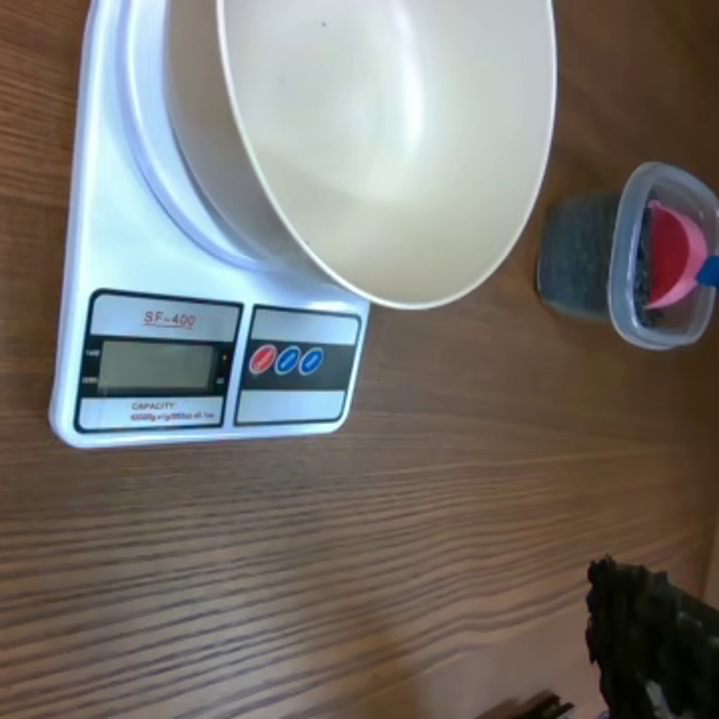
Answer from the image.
The longest measurement of the pink scoop is around 6cm.
The width of the pink scoop is 3cm.
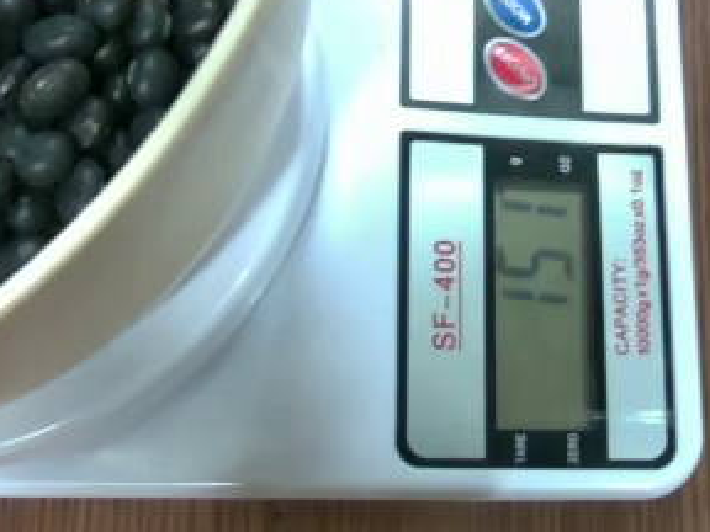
The longest measurement of the display is around 5cm.
The width of the display is 2cm.
